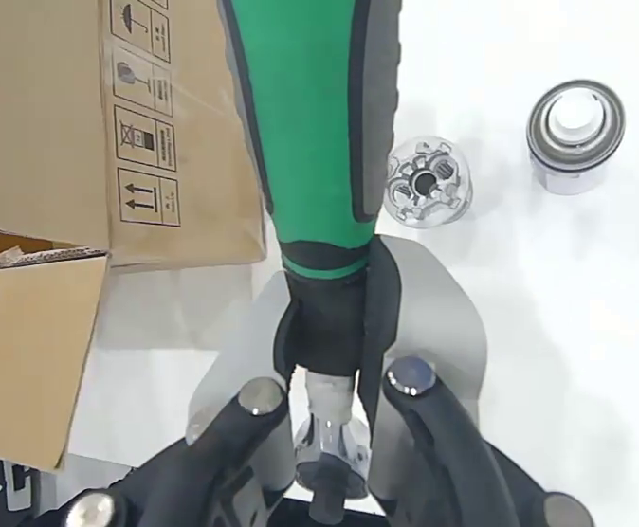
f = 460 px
The distance between the camera and point <247, 261> comes out to 40.2 centimeters.
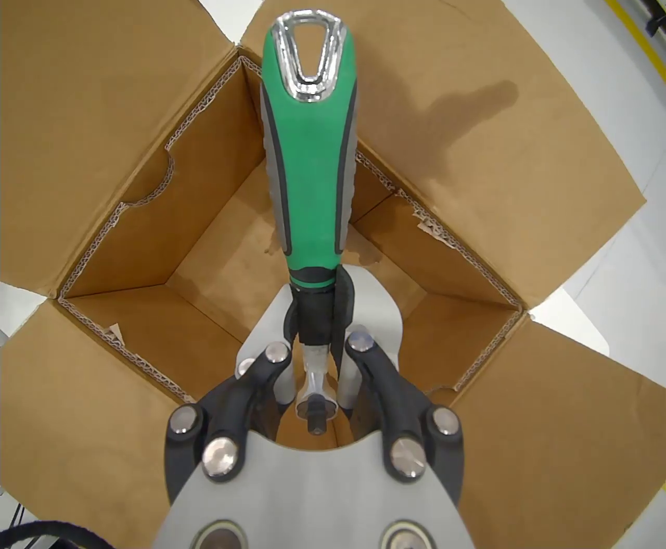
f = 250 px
The distance between the camera and point <181, 355> comes out to 23.2 centimeters.
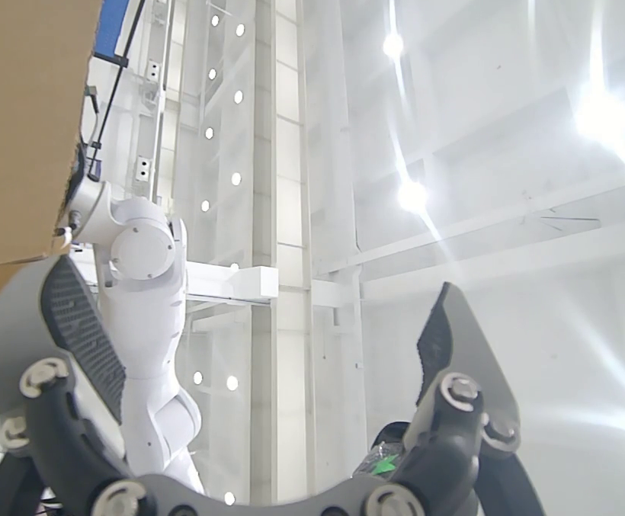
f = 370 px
The distance between the camera and point <340, 68> comes out to 493.8 centimeters.
